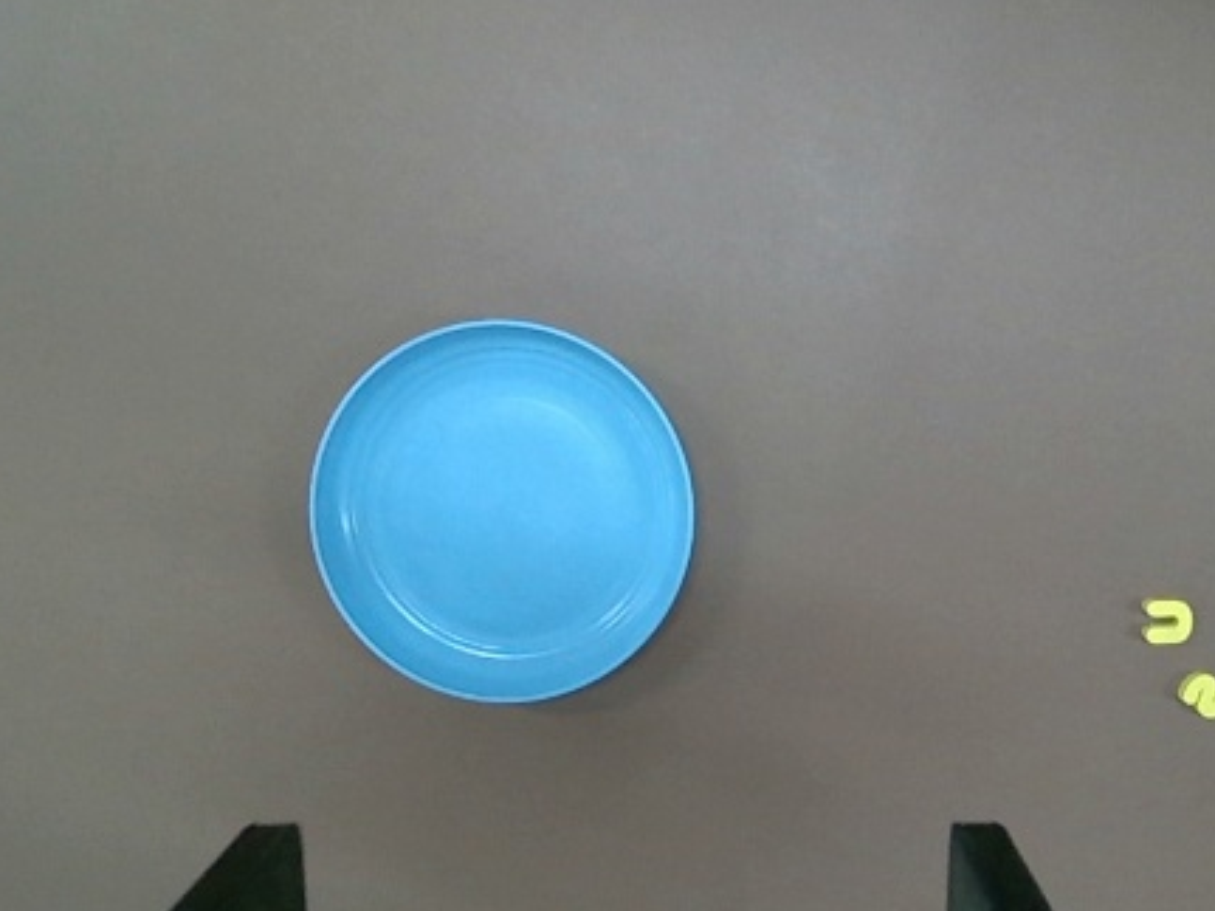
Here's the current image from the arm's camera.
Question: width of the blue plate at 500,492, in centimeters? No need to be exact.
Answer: About 20 centimeters, judging by the image.

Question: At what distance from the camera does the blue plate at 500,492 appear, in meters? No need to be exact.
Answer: I'd estimate 0.58 meters.

